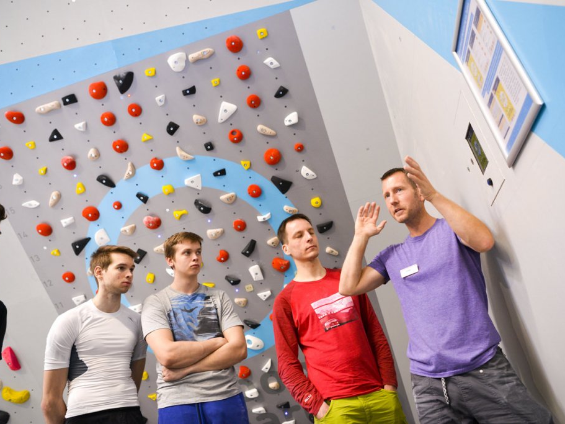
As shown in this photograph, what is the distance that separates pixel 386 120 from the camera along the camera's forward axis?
10.9 ft

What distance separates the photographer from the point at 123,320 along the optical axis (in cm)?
244

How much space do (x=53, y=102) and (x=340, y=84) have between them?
1.94 meters

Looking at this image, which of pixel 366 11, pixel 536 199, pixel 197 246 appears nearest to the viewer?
pixel 536 199

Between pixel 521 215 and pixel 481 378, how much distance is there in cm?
58

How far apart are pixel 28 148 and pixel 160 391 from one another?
211 centimetres

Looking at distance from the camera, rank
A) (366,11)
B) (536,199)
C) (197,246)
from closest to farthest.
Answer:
(536,199), (197,246), (366,11)

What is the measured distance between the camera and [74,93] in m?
3.44

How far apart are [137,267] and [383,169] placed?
1.78m

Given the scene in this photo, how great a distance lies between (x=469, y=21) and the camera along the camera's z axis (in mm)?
1500

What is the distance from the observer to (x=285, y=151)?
3.35 meters

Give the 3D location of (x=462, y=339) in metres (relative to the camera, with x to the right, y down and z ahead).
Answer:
(0.63, 0.45, 1.79)

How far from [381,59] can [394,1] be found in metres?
0.63

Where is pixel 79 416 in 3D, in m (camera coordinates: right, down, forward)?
(-0.88, 0.89, 2.20)

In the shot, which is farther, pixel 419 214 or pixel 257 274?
pixel 257 274

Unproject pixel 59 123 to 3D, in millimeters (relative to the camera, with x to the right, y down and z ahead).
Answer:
(-1524, -607, 3464)

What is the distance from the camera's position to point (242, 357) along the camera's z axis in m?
2.32

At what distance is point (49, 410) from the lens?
230 centimetres

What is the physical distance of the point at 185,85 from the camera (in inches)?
133

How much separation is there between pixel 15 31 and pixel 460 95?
10.2 ft

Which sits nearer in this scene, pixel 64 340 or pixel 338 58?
pixel 64 340

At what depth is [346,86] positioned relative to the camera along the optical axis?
10.9 ft

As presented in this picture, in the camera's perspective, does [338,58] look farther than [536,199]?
Yes
